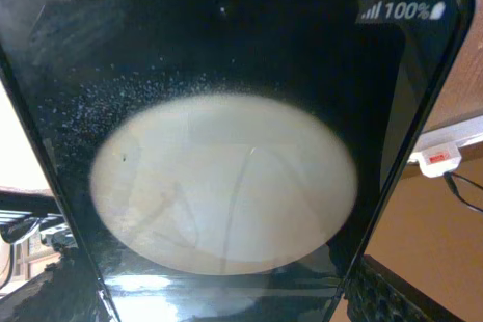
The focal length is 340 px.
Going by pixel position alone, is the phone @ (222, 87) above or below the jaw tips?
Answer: above
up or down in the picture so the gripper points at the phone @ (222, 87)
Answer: up
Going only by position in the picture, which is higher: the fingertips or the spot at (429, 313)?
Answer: the fingertips
